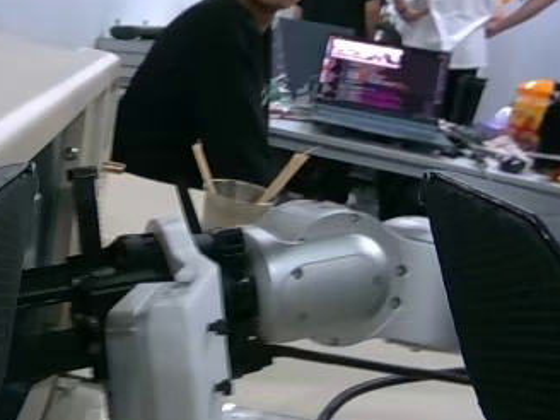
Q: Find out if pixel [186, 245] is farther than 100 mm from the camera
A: yep
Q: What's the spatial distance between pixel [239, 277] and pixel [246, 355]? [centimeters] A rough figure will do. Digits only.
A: 4
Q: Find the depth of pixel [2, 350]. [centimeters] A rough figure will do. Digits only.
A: 9
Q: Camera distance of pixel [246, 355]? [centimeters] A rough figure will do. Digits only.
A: 31
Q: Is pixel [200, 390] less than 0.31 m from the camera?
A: yep
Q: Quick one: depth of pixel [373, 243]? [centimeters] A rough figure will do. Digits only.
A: 33
